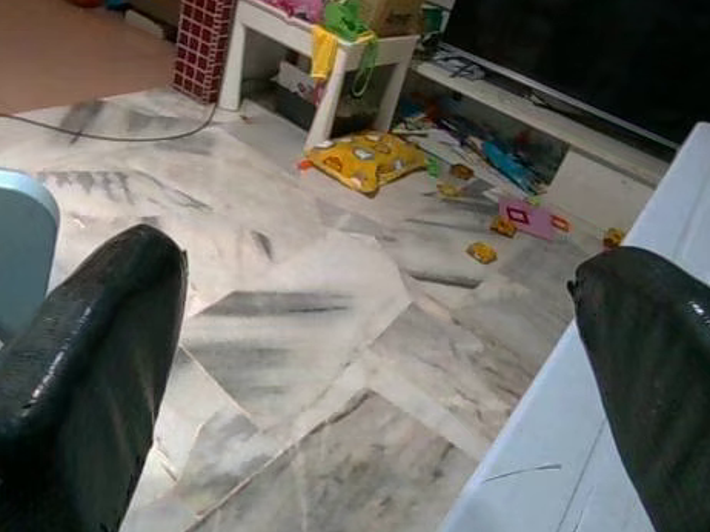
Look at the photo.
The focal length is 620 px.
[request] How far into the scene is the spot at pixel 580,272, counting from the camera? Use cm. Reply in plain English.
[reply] Seen from the camera, the spot at pixel 580,272 lies at a depth of 10.8cm.
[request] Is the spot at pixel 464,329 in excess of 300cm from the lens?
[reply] no
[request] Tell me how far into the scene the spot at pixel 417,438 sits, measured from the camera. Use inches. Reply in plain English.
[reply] Measured from the camera, the spot at pixel 417,438 is 44.9in away.
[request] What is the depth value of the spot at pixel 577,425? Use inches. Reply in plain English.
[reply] Measured from the camera, the spot at pixel 577,425 is 9.5in away.
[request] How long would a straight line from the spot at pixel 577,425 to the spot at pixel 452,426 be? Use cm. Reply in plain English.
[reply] The distance from the spot at pixel 577,425 to the spot at pixel 452,426 is 98.4cm.
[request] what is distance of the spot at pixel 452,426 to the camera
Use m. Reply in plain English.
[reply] Seen from the camera, the spot at pixel 452,426 lies at a depth of 1.189m.
